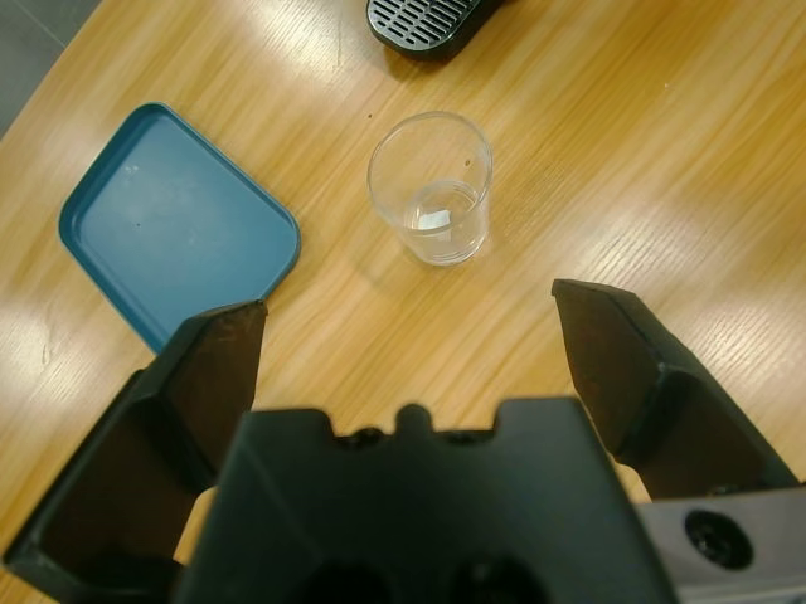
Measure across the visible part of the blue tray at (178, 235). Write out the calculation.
Real size ~ 17.3 cm
Edges: (112, 301), (234, 165)
Apparent size = sqrt((234 - 112)**2 + (301 - 165)**2) = 183 px
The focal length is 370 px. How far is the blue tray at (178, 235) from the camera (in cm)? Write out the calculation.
Depth = focal length * real size / apparent size = 370 * 17.3 / 183 = 35.0 cm
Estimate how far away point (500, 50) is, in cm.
29.7
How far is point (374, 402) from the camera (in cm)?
29.4
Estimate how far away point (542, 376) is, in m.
0.269
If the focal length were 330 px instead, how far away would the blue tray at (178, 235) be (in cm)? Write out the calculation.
Depth = focal length * real size / apparent size = 330 * 17.3 / 183 = 31.2 cm
